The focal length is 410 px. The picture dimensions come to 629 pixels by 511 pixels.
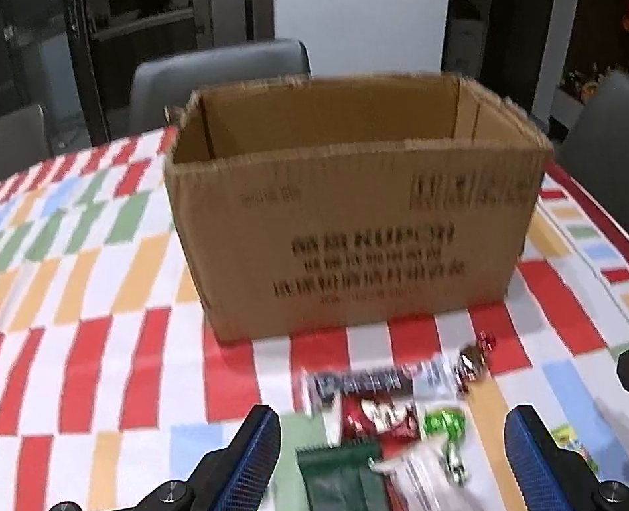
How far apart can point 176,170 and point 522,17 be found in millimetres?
3247

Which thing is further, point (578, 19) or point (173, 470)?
point (578, 19)

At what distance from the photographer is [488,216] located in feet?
0.804

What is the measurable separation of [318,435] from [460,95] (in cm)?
30.2

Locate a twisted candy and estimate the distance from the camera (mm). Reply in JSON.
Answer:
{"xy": [474, 358], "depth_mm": 258}

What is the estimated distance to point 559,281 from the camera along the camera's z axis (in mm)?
329

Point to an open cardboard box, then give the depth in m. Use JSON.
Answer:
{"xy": [353, 208], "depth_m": 0.232}

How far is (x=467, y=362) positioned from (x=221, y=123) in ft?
0.895

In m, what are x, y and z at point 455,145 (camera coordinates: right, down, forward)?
(0.075, -0.062, 0.211)

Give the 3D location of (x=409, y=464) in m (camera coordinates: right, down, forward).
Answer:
(0.049, 0.113, 0.195)

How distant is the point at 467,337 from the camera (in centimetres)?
29.2

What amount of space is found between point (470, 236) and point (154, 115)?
28.00 inches

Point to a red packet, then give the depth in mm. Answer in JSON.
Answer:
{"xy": [380, 421], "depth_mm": 226}

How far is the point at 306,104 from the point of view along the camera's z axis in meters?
0.332

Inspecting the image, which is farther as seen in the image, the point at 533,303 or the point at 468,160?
the point at 533,303

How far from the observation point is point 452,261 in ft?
0.883

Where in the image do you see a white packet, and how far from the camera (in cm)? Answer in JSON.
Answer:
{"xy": [436, 501], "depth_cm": 18.1}

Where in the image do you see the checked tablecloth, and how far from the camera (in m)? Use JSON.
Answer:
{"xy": [66, 358], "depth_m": 0.307}

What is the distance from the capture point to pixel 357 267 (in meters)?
0.263

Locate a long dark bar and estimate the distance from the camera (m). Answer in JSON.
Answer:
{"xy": [377, 383], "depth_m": 0.252}

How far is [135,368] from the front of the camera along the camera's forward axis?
29.4 cm

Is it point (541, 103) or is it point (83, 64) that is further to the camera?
point (541, 103)

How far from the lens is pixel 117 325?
0.331 m
